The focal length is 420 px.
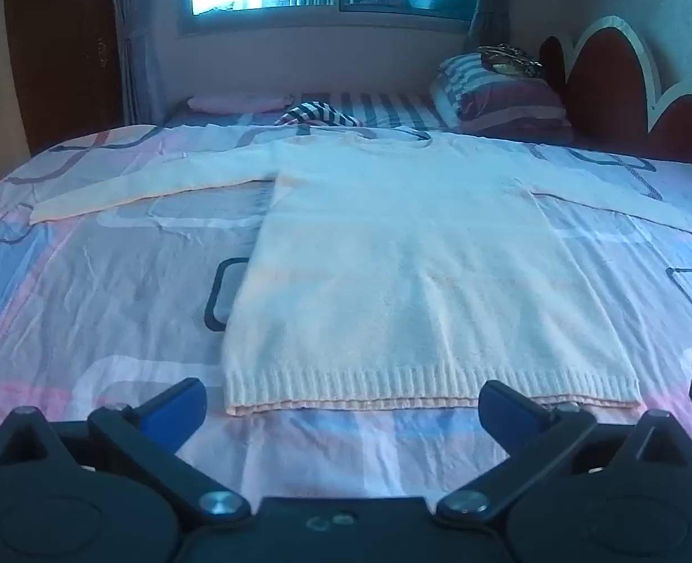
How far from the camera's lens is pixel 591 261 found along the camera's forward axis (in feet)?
1.499

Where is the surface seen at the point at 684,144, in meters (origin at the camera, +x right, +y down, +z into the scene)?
(1.129, -0.458, 0.995)

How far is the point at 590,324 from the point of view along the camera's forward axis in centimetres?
36.3

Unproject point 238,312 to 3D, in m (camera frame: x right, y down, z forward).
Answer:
(-0.094, 0.027, 0.356)

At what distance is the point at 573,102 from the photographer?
65.48 inches

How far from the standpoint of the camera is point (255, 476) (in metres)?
0.248

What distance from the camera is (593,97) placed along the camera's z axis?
1.499 meters

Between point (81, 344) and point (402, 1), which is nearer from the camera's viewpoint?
point (81, 344)

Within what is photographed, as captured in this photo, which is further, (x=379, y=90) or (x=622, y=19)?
(x=379, y=90)

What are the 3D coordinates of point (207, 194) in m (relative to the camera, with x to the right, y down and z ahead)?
(-0.191, -0.120, 0.547)

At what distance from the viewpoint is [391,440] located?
0.273 m

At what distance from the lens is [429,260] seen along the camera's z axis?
1.428 ft

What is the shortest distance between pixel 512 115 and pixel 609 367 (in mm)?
1467

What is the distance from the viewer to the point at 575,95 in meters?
1.635

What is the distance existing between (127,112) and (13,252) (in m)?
1.915

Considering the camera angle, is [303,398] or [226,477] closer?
[226,477]

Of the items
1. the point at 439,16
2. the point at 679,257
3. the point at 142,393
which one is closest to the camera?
the point at 142,393

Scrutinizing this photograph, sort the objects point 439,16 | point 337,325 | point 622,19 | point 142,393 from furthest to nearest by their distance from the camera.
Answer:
1. point 439,16
2. point 622,19
3. point 337,325
4. point 142,393

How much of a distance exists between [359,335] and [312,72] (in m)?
2.056

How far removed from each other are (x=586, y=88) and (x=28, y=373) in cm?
210.3

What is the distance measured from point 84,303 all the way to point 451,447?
1.179 ft

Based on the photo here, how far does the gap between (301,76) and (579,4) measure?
1.551 metres

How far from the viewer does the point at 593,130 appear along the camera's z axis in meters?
1.550
